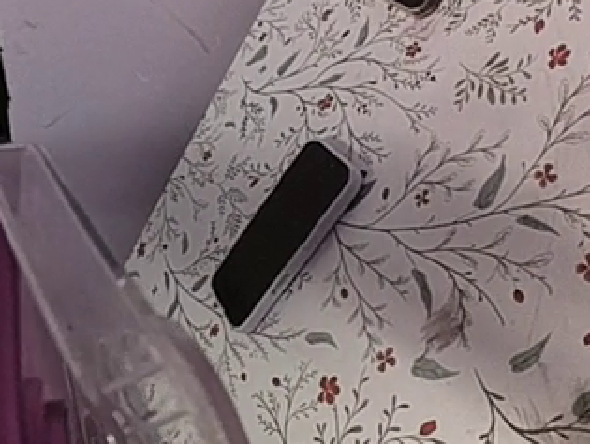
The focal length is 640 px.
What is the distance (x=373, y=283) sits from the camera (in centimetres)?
40.2

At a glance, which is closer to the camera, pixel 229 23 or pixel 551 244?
pixel 551 244

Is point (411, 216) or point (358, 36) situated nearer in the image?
point (411, 216)

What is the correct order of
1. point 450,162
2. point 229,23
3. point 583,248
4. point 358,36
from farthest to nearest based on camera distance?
point 229,23 → point 358,36 → point 450,162 → point 583,248

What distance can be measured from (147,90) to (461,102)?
1.354ft

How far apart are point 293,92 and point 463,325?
29.1 centimetres

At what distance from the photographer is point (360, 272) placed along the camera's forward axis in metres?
0.415

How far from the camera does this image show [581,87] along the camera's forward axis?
33.9 centimetres

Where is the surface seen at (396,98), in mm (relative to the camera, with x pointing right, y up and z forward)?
(74, 89, 457)

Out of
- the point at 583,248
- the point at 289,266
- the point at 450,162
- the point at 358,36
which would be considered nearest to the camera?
the point at 583,248

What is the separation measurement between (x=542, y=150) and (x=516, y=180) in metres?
0.023

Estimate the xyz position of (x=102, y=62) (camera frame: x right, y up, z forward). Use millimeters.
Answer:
(-209, 177, 667)

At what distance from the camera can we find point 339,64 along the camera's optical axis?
525 millimetres

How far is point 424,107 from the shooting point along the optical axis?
431 millimetres

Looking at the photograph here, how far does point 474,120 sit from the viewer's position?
0.392m

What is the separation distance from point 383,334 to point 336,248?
0.272ft

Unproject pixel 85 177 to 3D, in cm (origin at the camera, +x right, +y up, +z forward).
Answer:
(-23.5, 5.2, 69.3)

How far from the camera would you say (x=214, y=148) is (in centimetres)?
62.6

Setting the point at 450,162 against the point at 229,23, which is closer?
the point at 450,162

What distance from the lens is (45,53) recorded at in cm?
63.0

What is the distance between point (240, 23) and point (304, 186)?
350 millimetres

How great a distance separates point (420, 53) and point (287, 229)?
0.534ft

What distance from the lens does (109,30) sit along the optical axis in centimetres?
66.2
